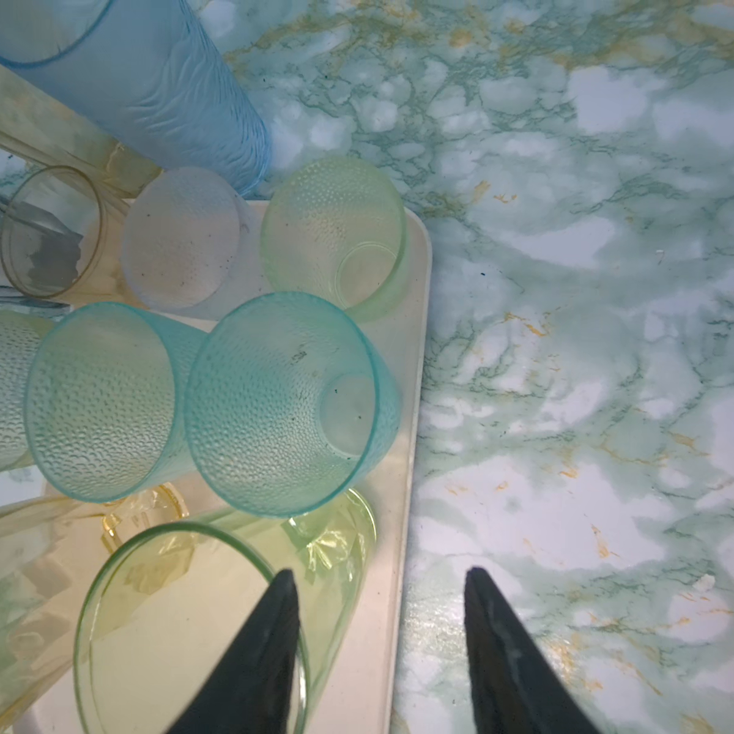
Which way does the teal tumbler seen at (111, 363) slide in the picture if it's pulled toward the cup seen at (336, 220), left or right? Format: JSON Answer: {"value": "right"}
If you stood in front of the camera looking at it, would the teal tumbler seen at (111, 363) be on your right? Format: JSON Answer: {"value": "yes"}
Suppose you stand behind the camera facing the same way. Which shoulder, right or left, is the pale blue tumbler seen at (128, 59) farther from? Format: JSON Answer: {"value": "right"}
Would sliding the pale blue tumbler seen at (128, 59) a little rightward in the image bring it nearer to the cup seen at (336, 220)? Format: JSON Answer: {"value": "yes"}
